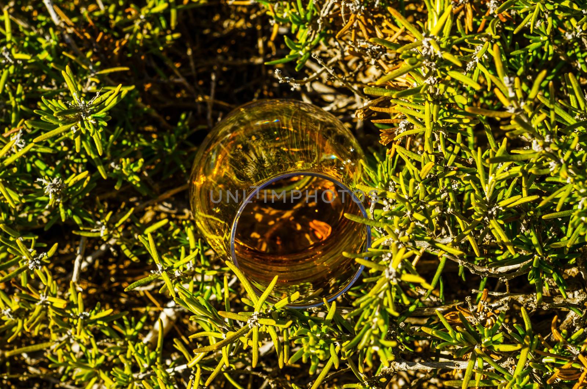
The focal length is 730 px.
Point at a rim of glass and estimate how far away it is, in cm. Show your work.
Pixel: (294, 175)
Edge pixels: (246, 197), (367, 257)
Size in the image = √((367 − 246)² + (257 − 197)²) = 135 px
Physical size ≈ 6.0 cm
Distance = focal length × physical size / size in the image = 730 × 6.0 / 135 = 32.4 cm
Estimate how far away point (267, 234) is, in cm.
39.8
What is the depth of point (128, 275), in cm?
40.8
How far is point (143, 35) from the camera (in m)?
0.39
